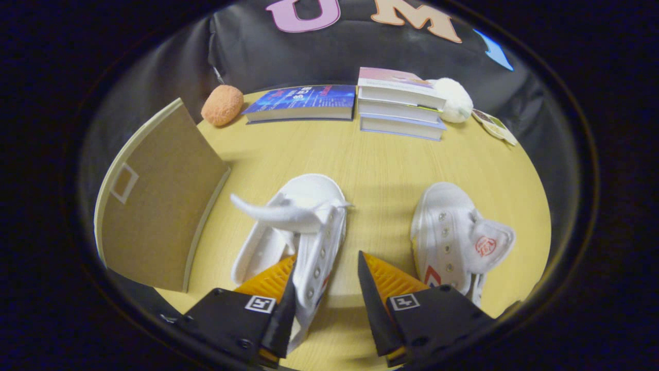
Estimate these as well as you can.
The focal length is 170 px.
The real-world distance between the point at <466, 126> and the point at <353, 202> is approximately 0.424 metres.
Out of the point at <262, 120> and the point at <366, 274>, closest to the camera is the point at <366, 274>.
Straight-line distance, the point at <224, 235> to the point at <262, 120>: 0.299 metres.
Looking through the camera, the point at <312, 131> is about 0.304 metres away.
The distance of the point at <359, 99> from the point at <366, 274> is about 0.296 metres.
